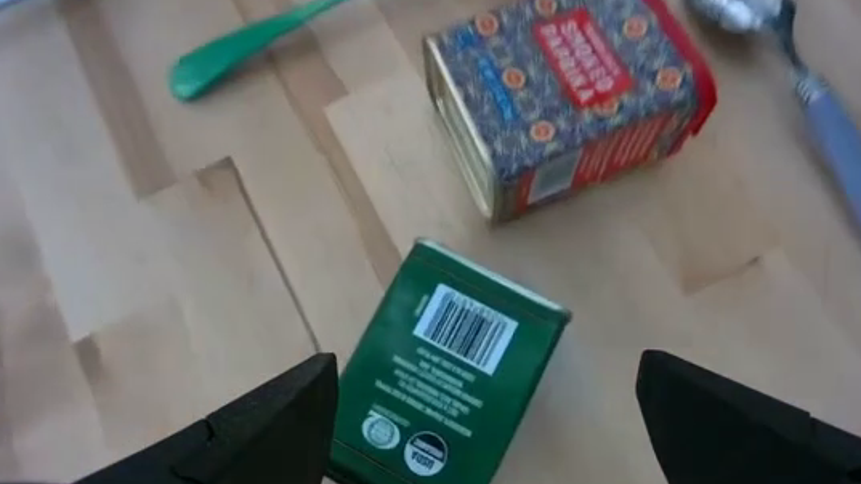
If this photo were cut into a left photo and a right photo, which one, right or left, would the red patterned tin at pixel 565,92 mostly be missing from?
left
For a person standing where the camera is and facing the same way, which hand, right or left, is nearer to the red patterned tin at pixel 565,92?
right
